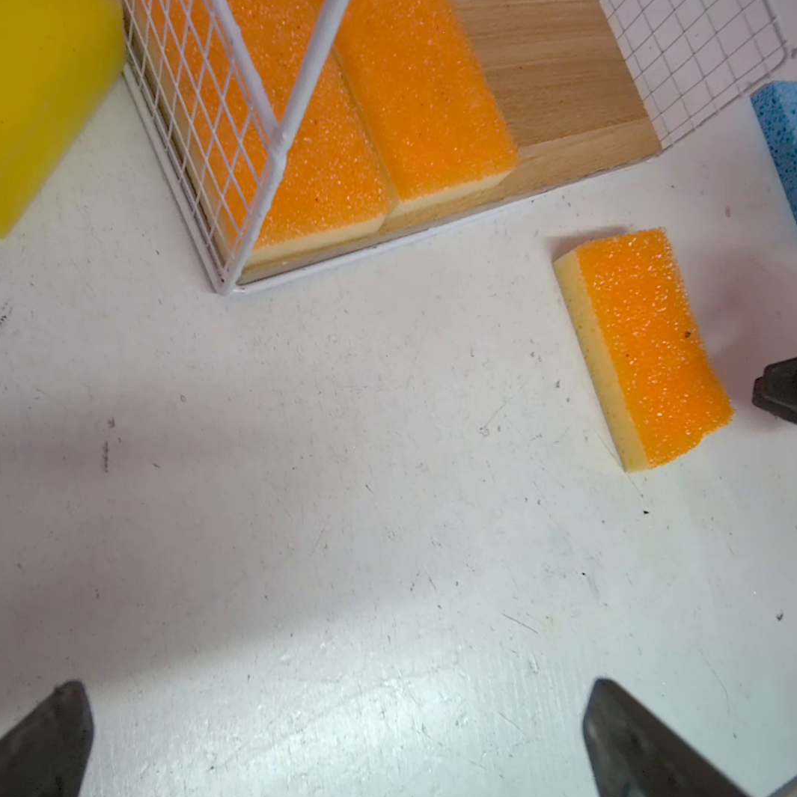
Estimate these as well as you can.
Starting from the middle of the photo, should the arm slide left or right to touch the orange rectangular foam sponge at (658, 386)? right
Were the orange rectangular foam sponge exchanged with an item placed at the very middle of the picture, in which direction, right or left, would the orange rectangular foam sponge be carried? left
